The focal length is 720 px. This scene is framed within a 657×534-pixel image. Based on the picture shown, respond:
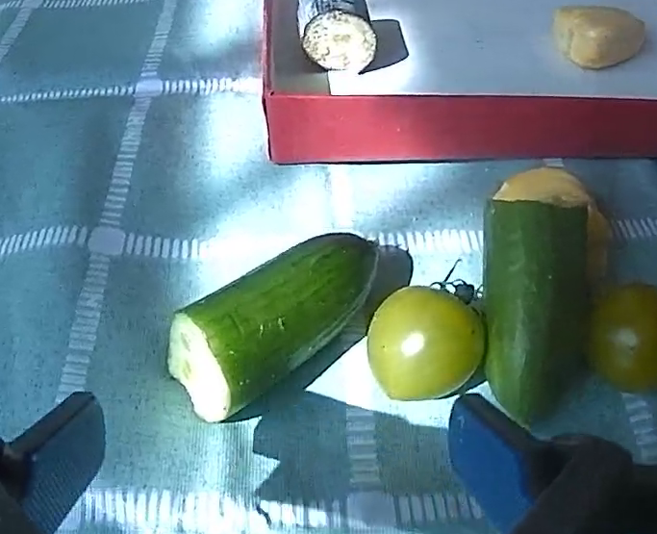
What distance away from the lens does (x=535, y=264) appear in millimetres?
207

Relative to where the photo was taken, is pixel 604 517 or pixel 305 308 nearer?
pixel 604 517

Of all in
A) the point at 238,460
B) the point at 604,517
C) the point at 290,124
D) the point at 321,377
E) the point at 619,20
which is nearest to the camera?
the point at 604,517

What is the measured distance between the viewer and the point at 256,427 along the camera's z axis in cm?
21.0

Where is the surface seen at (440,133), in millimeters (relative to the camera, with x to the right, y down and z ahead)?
(44, -52, 278)

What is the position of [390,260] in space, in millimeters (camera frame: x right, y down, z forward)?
(22, -2, 259)

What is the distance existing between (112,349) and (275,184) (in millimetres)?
97

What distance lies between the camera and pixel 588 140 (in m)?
0.284

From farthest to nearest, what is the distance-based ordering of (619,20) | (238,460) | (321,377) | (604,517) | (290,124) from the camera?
(619,20)
(290,124)
(321,377)
(238,460)
(604,517)

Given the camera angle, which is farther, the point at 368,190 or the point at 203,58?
the point at 203,58

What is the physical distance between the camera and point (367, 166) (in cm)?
29.1

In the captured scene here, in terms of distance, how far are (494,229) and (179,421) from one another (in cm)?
11.2

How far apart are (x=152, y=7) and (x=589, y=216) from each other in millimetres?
278

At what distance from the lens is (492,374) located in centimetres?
20.8

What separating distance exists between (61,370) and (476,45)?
0.256 m

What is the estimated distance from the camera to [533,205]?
0.694 feet

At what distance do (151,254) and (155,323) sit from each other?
0.109 ft

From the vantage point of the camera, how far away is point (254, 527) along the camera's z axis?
0.614 feet

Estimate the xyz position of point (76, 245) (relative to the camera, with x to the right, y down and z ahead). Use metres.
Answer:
(-0.093, -0.007, 0.254)

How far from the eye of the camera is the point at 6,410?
0.208m

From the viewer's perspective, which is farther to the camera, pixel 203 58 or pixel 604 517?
pixel 203 58

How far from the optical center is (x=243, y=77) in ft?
1.089

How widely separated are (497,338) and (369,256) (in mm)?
51
